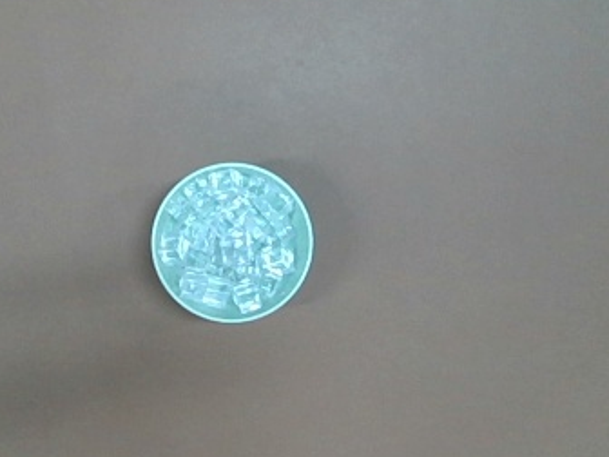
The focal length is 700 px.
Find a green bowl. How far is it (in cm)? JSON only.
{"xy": [169, 274], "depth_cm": 59.8}
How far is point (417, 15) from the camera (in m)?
0.614
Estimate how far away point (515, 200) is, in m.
0.638
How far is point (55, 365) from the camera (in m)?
0.651
